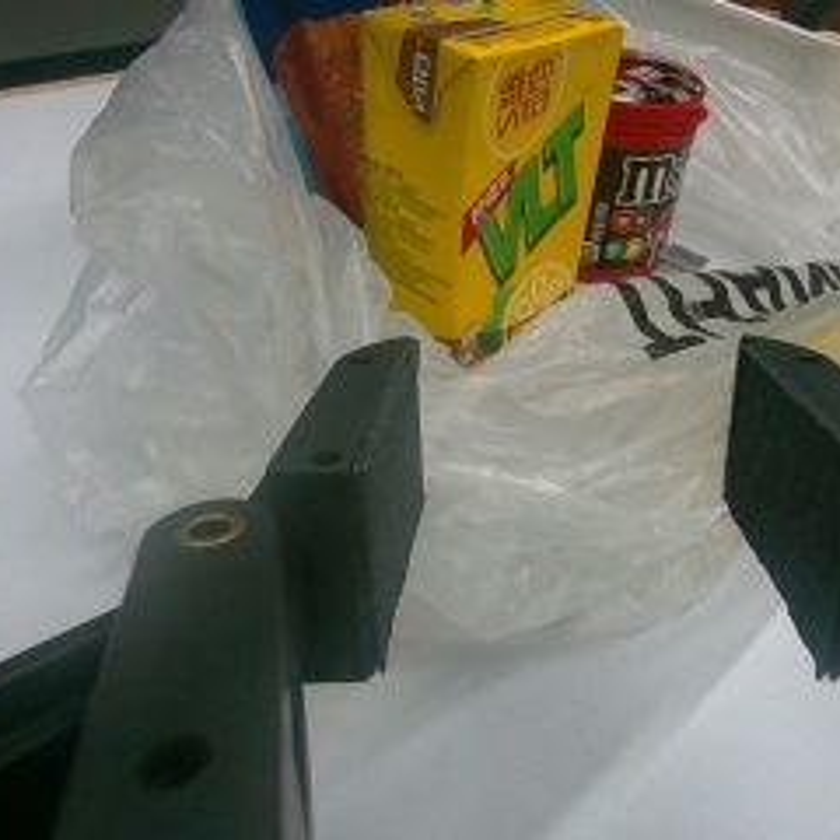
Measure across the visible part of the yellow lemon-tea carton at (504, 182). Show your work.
True size ≈ 7.3 cm
Endpoints: (362, 182), (593, 182)
Size in the image = 593 - 362 = 231 px
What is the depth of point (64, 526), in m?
0.193
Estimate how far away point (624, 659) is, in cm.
18.4
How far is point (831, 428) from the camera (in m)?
0.084
